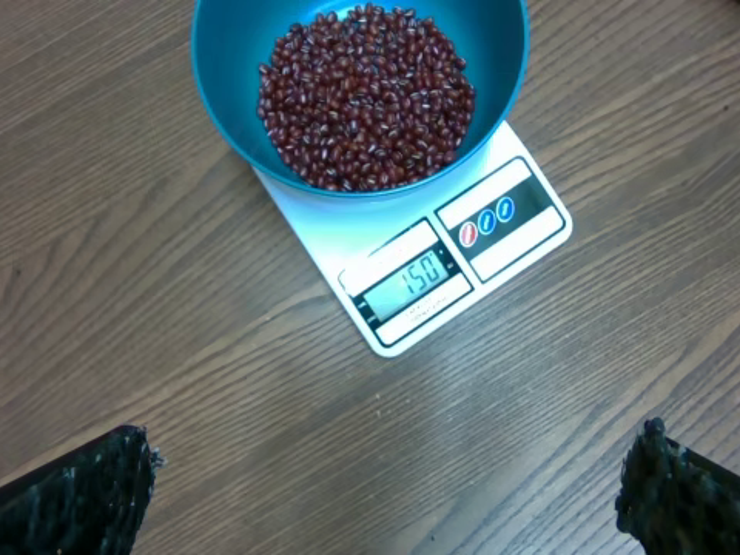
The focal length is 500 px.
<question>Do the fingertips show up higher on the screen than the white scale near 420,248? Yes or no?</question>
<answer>No.</answer>
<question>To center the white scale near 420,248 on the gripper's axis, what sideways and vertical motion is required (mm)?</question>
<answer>Aligning the claw with the white scale near 420,248 in the gripper's frame takes 15 mm to the right and 49 mm down.</answer>
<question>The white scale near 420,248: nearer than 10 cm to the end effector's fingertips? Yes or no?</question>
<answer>No</answer>
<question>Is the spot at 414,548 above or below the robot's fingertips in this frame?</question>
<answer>In the frame, the spot at 414,548 is below the robot's fingertips.</answer>
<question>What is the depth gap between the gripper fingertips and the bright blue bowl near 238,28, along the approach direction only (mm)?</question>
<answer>The bright blue bowl near 238,28: 237 mm.</answer>
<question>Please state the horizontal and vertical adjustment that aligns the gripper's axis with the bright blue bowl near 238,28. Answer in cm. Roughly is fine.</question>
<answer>Go 9 cm to the left and 8 cm up.</answer>
